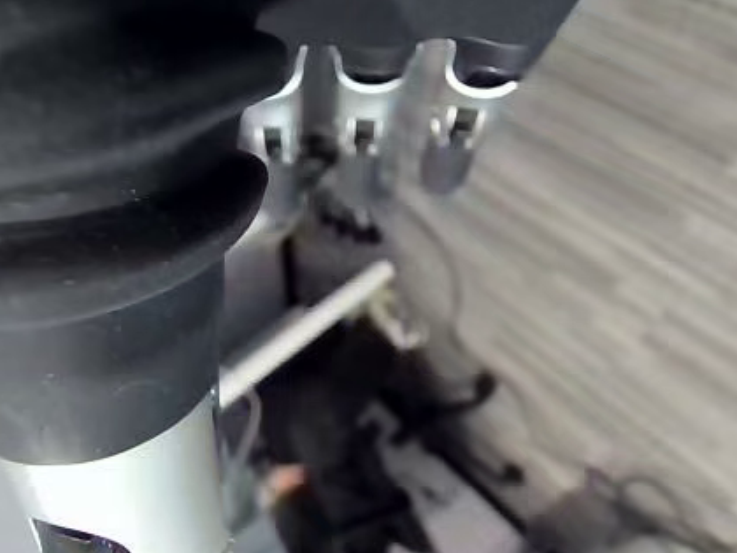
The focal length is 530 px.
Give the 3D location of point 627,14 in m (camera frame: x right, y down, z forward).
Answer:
(0.339, -0.344, 0.716)

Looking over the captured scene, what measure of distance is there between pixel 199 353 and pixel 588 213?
992 mm

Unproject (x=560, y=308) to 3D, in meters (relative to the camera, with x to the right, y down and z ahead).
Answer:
(0.409, 0.066, 1.180)

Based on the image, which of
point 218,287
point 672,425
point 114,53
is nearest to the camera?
point 114,53

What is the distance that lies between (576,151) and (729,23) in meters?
0.286

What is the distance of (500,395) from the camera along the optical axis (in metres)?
1.599

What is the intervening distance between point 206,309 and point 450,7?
0.193 feet

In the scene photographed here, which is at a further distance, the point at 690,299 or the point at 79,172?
the point at 690,299

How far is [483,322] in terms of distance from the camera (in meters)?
1.426

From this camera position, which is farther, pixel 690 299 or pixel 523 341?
pixel 523 341

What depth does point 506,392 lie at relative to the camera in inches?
61.74

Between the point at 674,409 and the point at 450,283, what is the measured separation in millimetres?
554

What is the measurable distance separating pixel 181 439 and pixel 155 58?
0.053 metres

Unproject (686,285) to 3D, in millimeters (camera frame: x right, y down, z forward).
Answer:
(519, 13, 921)

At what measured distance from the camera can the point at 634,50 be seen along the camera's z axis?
73.8 cm

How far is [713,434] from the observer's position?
3.564 ft

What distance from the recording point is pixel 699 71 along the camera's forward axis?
69.9cm

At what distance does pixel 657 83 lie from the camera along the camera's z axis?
746 mm

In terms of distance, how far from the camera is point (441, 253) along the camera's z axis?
1.376 meters

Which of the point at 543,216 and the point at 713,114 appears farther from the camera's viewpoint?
the point at 543,216

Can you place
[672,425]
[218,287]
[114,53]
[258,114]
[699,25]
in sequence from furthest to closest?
[672,425]
[699,25]
[258,114]
[218,287]
[114,53]

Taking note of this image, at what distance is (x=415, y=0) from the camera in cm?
7.9

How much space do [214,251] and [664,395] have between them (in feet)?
4.066
